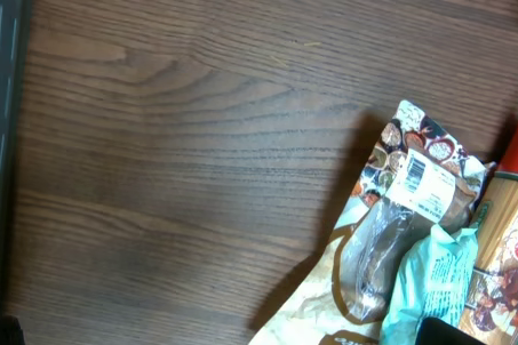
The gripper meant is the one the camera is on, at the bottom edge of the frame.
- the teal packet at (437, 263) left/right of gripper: right
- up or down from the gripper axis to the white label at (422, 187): down
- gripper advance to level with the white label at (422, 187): 17.7 centimetres
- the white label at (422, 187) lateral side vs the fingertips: right
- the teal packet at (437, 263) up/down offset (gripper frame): down by 7.9 centimetres
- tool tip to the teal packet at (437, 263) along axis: 14.8 centimetres
